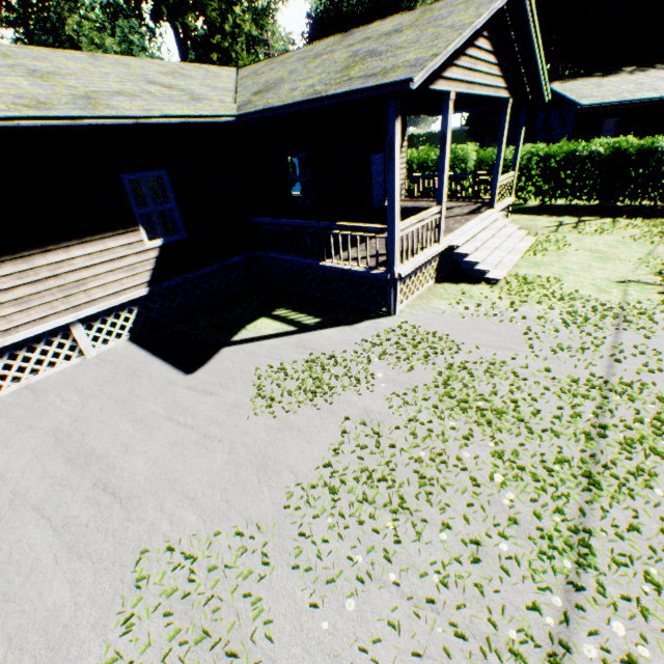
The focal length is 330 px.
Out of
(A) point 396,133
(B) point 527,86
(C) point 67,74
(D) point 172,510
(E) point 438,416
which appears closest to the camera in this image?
(D) point 172,510

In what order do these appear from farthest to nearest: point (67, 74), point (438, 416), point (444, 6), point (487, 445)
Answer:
point (444, 6), point (67, 74), point (438, 416), point (487, 445)

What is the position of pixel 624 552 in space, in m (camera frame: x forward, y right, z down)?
(3.23, 2.85, 2.15)

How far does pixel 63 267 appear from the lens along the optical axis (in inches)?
266

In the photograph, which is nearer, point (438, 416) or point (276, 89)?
point (438, 416)

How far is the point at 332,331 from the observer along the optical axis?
758 centimetres

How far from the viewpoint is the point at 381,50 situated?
278 inches

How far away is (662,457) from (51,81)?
12068 millimetres

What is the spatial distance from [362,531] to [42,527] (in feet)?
12.7

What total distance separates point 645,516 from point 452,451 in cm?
197

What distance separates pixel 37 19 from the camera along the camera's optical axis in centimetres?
3672

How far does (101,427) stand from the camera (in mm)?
5465

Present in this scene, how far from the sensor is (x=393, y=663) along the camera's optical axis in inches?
104

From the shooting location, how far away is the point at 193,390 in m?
6.12

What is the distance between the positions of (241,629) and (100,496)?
263 cm

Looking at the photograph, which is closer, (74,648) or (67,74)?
(74,648)

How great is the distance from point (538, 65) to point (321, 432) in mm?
13254

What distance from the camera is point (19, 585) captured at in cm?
347

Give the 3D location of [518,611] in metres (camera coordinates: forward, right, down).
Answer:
(2.91, 1.63, 2.45)

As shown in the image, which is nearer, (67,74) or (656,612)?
(656,612)

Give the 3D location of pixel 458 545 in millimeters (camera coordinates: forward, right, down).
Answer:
(3426, 1301, 2200)

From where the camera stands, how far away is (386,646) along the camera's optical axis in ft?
9.15

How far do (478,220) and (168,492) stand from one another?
11.3m
